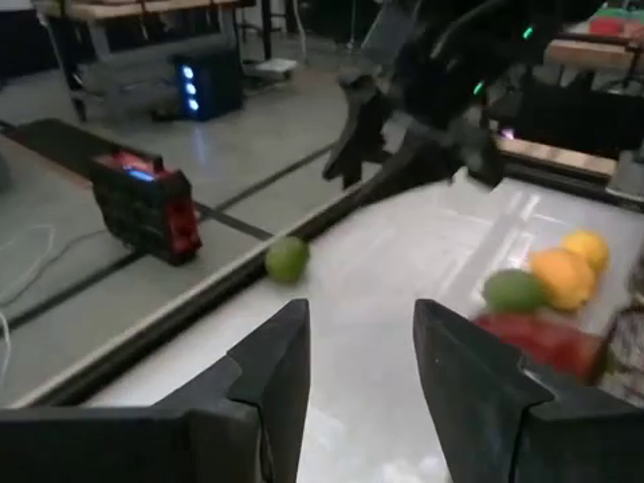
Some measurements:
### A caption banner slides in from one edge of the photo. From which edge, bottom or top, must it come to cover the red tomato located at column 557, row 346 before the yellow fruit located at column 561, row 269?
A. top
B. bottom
B.

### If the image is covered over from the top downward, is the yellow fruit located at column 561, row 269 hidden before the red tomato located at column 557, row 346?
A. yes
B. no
A.

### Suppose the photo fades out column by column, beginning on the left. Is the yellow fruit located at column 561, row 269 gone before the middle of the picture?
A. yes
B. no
B.

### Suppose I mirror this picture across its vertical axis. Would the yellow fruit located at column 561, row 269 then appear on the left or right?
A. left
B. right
A.

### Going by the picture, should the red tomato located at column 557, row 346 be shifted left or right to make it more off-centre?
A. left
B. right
B.

